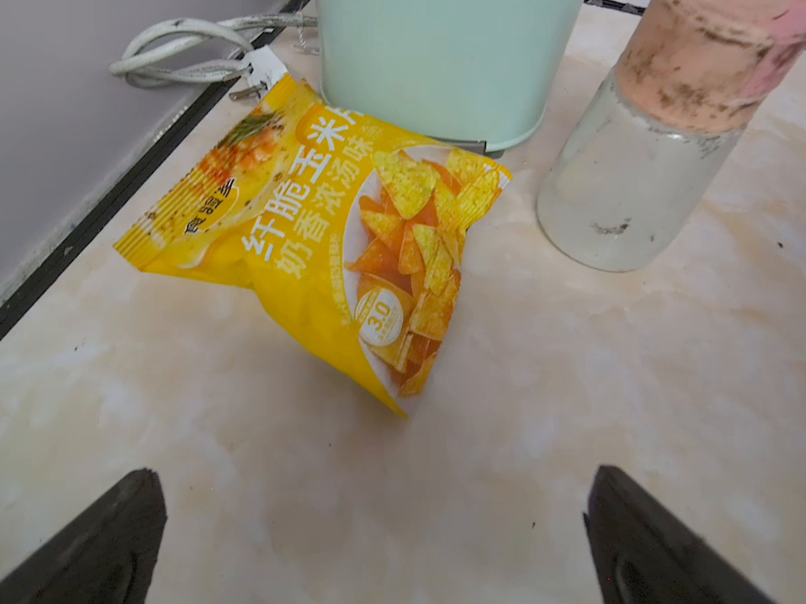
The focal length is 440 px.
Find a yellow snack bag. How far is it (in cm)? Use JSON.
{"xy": [324, 211], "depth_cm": 17.8}
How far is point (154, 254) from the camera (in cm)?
18.7
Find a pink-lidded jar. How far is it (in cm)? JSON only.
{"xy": [730, 21], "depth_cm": 13.2}
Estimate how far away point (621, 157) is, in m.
0.17
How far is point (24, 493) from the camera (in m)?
0.16
